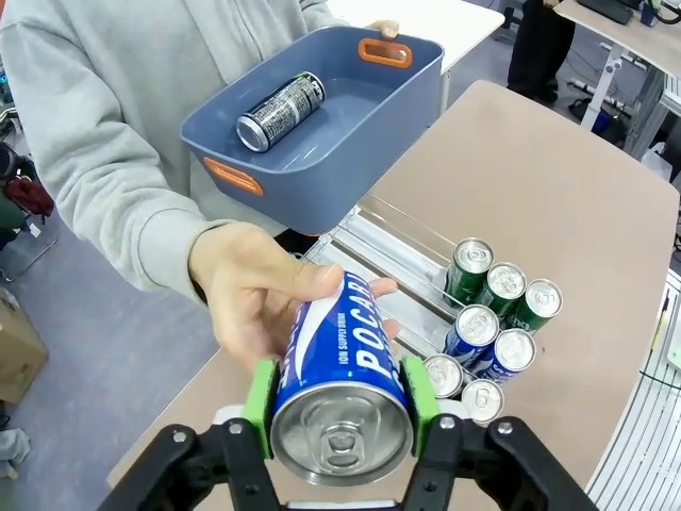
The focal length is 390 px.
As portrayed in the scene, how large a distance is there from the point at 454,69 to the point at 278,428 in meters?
2.67

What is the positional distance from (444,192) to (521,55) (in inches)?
68.54

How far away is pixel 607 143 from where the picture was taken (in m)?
0.74

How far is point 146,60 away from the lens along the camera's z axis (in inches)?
15.02

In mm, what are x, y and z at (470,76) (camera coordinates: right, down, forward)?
(856, -1212, 2264)

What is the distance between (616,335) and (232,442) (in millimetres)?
665

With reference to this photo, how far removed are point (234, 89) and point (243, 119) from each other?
1.74 inches

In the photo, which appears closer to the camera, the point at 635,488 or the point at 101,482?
the point at 635,488

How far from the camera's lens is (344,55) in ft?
1.64

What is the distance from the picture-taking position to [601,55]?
2445 millimetres

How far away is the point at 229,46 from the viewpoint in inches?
17.35

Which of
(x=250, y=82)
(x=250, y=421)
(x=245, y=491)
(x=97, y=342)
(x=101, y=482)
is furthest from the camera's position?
(x=97, y=342)

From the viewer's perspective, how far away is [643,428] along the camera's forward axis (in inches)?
21.60

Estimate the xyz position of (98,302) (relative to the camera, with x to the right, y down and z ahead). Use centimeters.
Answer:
(-122.4, 22.6, 164.3)

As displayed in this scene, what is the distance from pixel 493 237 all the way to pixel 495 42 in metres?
2.65

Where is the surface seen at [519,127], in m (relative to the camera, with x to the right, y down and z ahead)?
(0.403, -0.297, 0.773)

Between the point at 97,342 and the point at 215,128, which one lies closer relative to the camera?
the point at 215,128

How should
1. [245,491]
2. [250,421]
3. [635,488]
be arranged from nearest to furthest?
[245,491], [250,421], [635,488]

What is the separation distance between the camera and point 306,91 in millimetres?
461

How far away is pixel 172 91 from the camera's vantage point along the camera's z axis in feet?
1.40

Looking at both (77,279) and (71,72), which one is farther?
(77,279)

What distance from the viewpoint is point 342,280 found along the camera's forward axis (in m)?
0.20

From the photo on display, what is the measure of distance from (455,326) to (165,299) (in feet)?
5.01
